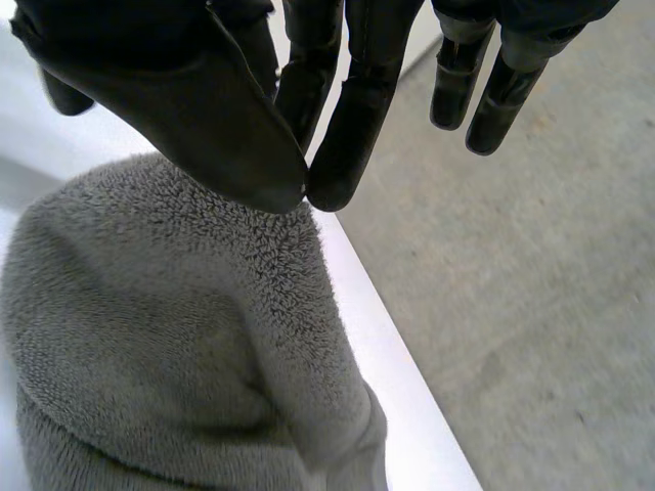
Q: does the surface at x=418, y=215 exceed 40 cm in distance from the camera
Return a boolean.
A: true
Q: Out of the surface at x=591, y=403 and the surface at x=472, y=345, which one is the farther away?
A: the surface at x=472, y=345
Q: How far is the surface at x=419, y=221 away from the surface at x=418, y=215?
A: 1.3 cm
